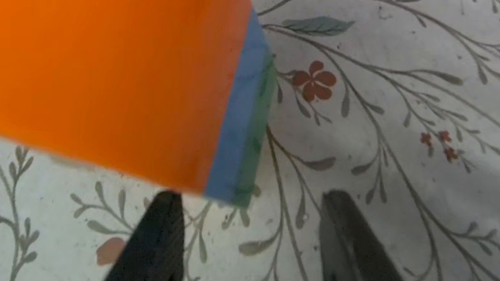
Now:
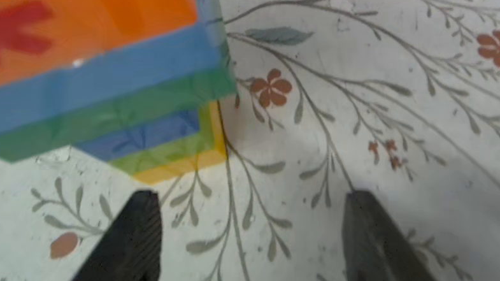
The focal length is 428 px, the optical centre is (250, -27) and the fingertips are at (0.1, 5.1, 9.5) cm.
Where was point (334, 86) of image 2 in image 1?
[381, 77]
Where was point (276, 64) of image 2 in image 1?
[317, 55]
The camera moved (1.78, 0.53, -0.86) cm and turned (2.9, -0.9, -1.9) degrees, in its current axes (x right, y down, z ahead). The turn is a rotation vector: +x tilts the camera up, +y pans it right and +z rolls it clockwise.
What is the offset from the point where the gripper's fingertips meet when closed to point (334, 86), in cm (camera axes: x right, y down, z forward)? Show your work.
Same point in image 1: (381, 77)
Lens distortion: small
Corrected for the turn = (381, 77) rotated by (-2.9, 0.9, 1.9) degrees = (386, 105)
Disparity in x = 386 − 334 = 52 px
Pixels from centre = 386 − 250 = 136 px
Depth = (focal length × move right − pixels from centre × move ahead) / disparity = (428 × 1.78 − 136 × (-0.86)) / 52 = (761.84 − (-116.96)) / 52 = 878.8 / 52 = 16.9 cm
Right of the camera ≈ 3.3 cm
Down from the camera ≈ 4.1 cm
Offset = (right, down, depth) − fingertips = (3.3, 4.1, 16.9) − (0.1, 5.1, 9.5) = (3.2, -1.0, 7.4) cm
Is that point where the fingertips would close? no
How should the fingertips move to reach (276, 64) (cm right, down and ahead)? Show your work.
Same point in image 1: (317, 55)
Lens distortion: small
Corrected for the turn = (317, 55) rotated by (-2.9, 0.9, 1.9) degrees = (322, 80)
Disparity in x = 322 − 276 = 46 px
Pixels from centre = 322 − 250 = 72 px
Depth = (focal length × move right − pixels from centre × move ahead) / disparity = (428 × 1.78 − 72 × (-0.86)) / 46 = (761.84 − (-61.92)) / 46 = 823.76 / 46 = 17.9 cm
Right of the camera ≈ 1.1 cm
Down from the camera ≈ 3.5 cm
Offset = (right, down, depth) − fingertips = (1.1, 3.5, 17.9) − (0.1, 5.1, 9.5) = (1.0, -1.6, 8.4) cm
Is that point where the fingertips would close? no
